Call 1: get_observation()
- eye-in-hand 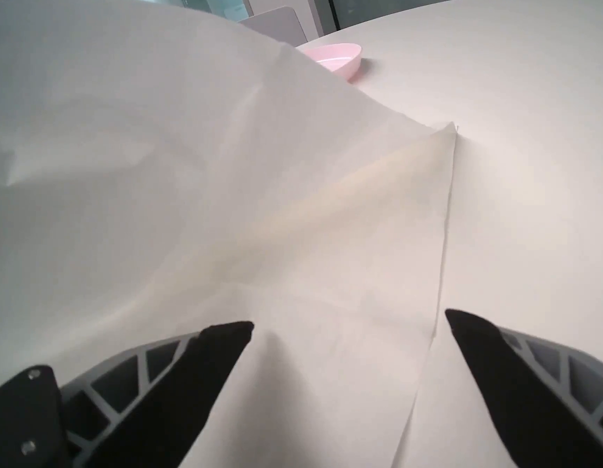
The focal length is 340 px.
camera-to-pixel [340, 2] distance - 1.13 m
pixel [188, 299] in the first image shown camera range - 0.17 m
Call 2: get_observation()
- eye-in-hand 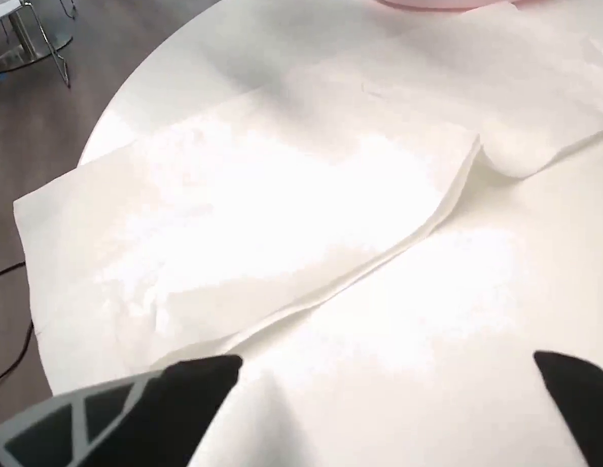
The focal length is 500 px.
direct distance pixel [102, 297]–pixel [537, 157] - 0.18 m
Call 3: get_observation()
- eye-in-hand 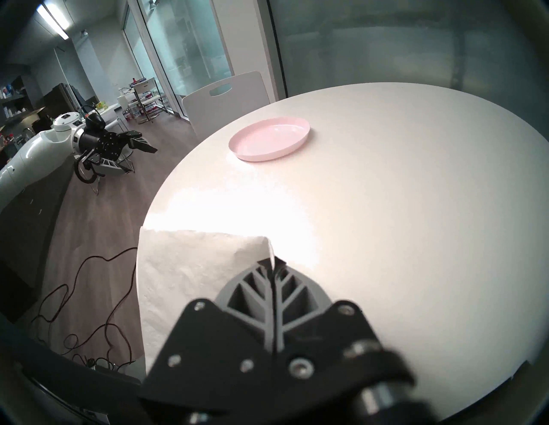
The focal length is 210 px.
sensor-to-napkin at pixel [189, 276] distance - 0.14 m
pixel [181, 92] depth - 3.31 m
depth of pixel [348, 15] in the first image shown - 1.14 m
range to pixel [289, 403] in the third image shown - 0.04 m
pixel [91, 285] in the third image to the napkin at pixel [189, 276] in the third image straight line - 1.79 m
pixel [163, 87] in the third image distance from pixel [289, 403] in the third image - 4.71 m
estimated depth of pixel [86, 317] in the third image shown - 1.09 m
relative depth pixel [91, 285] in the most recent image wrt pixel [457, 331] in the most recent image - 1.16 m
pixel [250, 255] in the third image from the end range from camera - 0.18 m
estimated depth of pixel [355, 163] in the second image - 0.22 m
